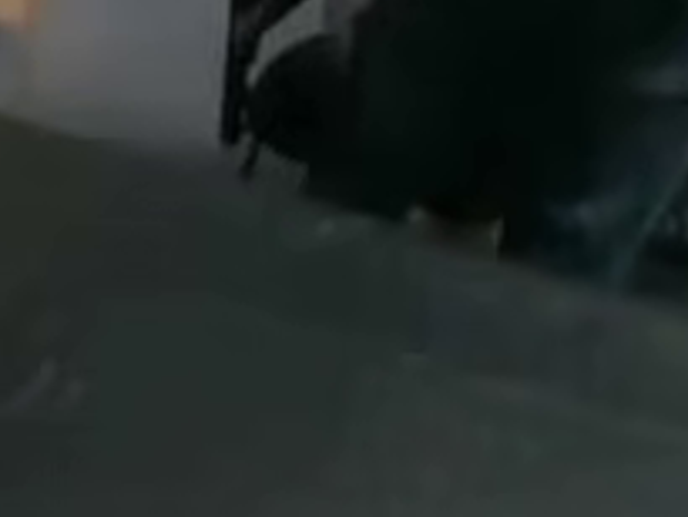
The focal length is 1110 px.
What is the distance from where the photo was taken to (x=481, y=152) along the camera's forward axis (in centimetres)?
125.5

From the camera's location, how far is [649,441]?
1.763ft

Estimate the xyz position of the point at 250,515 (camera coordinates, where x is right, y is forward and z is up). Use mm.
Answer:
(-37, 431, -100)

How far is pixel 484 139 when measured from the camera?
124.3 cm

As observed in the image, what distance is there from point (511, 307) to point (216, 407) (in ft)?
0.643

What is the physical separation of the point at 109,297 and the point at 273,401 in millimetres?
100

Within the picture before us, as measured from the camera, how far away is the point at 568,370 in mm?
571

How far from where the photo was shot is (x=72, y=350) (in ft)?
1.609

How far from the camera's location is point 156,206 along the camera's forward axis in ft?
2.020

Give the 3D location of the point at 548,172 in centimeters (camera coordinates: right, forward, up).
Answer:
(20.3, 123.3, 8.6)

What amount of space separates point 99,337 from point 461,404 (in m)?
0.169

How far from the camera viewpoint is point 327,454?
0.473 metres

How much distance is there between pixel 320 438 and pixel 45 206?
214mm

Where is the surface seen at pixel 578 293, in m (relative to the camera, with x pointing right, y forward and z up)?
(0.122, 0.639, -0.020)

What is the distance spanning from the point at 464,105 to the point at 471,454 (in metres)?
0.777

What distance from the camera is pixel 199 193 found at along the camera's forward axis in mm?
641

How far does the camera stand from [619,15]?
111.8 centimetres
